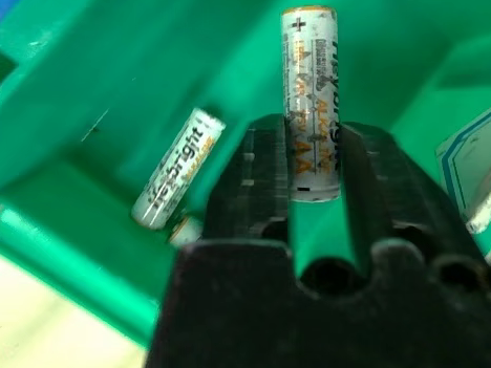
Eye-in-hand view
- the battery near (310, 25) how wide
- 1.5 centimeters or so.
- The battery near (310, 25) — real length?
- 5.3 centimeters or so.
